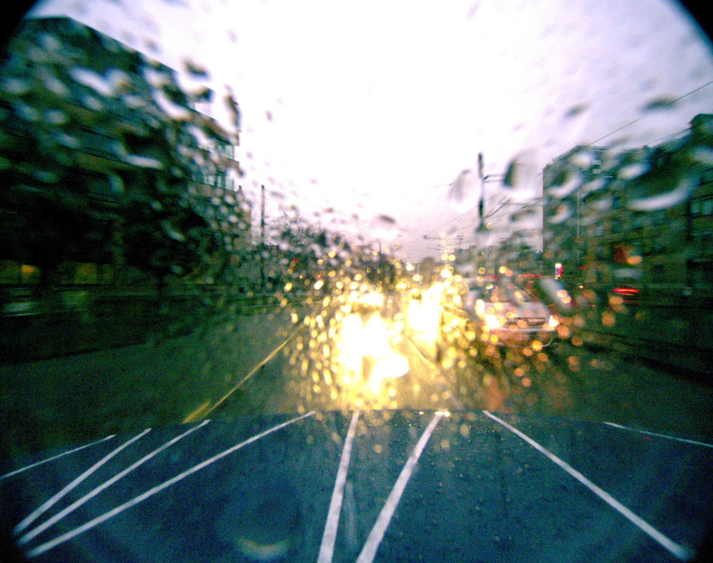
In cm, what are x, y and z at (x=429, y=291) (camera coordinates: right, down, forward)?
(713, 71, 2482)

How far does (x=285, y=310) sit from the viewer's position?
50.1 feet

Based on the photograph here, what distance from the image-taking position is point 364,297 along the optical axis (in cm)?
1387

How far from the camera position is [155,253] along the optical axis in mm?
16194

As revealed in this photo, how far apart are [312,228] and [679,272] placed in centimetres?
4119

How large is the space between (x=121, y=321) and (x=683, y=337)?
637 inches

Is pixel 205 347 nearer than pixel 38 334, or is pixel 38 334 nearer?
pixel 205 347

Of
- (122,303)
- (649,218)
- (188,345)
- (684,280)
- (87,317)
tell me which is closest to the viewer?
(188,345)

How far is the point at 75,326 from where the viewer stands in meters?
8.97

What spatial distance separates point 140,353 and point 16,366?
1771 mm

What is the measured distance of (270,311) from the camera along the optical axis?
14280 mm

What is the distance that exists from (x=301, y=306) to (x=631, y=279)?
43.8 metres

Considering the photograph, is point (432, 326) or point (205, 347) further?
point (432, 326)

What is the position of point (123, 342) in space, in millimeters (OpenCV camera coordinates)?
(-6022, 1498, 6422)

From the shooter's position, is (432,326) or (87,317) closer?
(432,326)

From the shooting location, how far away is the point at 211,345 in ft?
21.6

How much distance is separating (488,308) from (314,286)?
46247mm

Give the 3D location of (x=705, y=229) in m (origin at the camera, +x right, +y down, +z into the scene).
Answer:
(36.69, -5.78, 26.45)

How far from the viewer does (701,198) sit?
26654mm

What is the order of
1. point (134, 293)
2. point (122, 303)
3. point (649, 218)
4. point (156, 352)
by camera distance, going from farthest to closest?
point (649, 218), point (134, 293), point (122, 303), point (156, 352)

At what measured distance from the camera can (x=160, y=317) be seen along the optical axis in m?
11.6

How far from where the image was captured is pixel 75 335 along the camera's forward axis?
7.46 metres

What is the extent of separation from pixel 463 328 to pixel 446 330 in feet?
3.83
